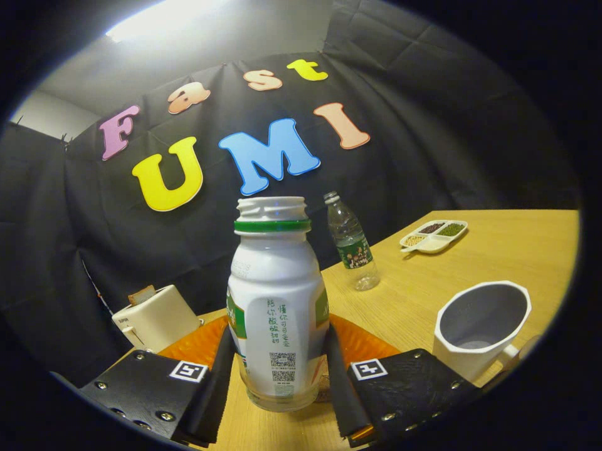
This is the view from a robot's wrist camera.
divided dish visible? yes
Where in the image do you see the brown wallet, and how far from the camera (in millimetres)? I can't answer that: there isn't a brown wallet in the photo.
